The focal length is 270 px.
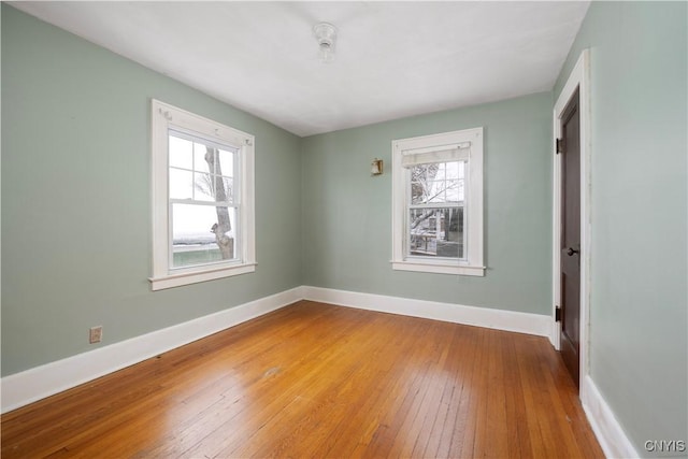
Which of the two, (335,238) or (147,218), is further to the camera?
(335,238)

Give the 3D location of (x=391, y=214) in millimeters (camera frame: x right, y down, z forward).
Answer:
(649, -204, 3727)

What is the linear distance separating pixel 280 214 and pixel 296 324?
157 cm

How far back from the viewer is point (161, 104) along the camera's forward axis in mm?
2537

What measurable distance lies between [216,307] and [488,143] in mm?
3610

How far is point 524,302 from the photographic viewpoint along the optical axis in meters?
3.01

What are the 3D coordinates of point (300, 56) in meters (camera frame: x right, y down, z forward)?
(-0.36, -1.45, 2.29)

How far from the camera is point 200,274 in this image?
2.87m

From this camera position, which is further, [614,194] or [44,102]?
[44,102]

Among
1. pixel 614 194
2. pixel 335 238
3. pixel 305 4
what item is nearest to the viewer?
pixel 614 194

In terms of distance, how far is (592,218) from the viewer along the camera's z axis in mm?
1685

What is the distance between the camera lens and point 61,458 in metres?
1.39

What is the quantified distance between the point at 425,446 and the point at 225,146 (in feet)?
10.9

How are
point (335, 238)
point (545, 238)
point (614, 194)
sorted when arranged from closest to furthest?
1. point (614, 194)
2. point (545, 238)
3. point (335, 238)

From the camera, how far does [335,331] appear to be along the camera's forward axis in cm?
307

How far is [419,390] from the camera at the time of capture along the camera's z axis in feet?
6.45

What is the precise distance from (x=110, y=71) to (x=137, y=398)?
2496 mm

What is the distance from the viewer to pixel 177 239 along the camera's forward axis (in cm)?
274

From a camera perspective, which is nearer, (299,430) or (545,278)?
(299,430)

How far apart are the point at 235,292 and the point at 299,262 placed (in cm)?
126

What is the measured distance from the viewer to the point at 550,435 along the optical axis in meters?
1.53

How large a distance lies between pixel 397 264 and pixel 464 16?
2654 mm

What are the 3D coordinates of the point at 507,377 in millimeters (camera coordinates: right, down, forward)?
(1268, 1147, 2123)
